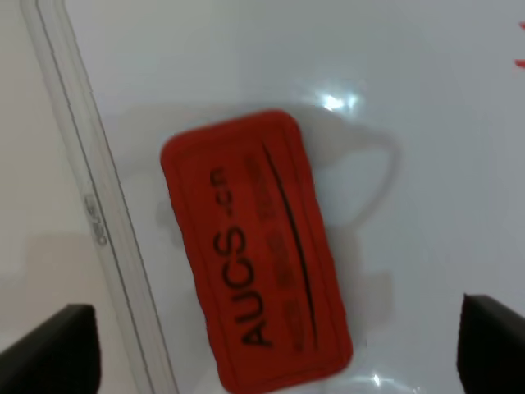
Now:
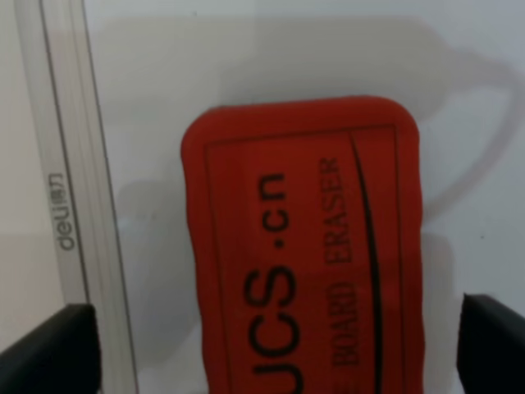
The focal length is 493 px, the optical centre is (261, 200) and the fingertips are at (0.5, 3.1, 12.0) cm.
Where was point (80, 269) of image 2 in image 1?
[113, 258]
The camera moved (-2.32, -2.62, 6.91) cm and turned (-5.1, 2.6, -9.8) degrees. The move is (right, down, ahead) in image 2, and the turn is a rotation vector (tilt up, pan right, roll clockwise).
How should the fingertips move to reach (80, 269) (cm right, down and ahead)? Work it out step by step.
In image 1: (113, 258)
Lens distortion: small
Without the rotation = (113, 258) rotated by (5.1, -2.6, 9.8) degrees = (85, 186)
Disparity in y = 186 − 269 = -83 px
Pixels from centre = 186 − 200 = -14 px
Depth = (focal length × move down − pixels from centre × move ahead) / disparity = (493 × (-2.62) − (-14) × 6.91) / (-83) = (-1291.66 − (-96.74)) / (-83) = -1194.92 / (-83) = 14.4 cm
Right of the camera = (x − centre x) × depth / focal length = (80 − 261) × 14.4 / 493 = -5.3 cm
Down from the camera = (y − centre y) × depth / focal length = (269 − 200) × 14.4 / 493 = 2.0 cm
Offset = (right, down, depth) − fingertips = (-5.3, 2.0, 14.4) − (0.5, 3.1, 12.0) = (-5.8, -1.1, 2.4) cm
Would the fingertips close on that exact spot? no
